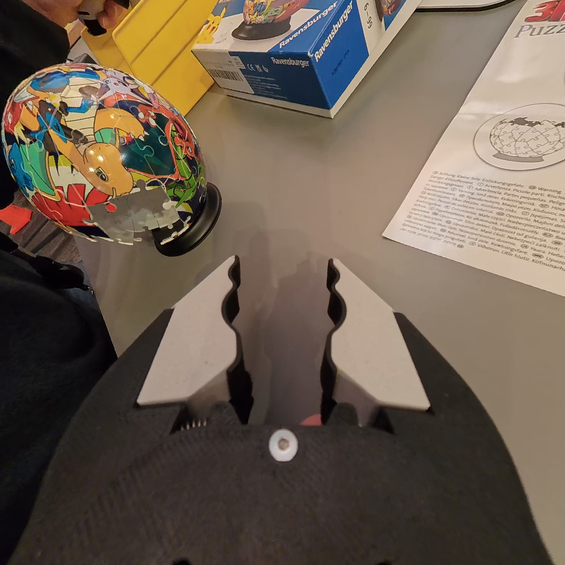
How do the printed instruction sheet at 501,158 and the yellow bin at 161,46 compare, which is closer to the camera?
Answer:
the printed instruction sheet
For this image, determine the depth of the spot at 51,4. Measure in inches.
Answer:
10.1in, roughly.
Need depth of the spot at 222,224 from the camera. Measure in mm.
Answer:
It's 227mm away.
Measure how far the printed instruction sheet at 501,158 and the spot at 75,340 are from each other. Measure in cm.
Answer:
They're about 38.0cm apart.
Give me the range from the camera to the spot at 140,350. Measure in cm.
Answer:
It's roughly 7.5cm from the lens.
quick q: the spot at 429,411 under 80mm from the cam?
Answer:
yes
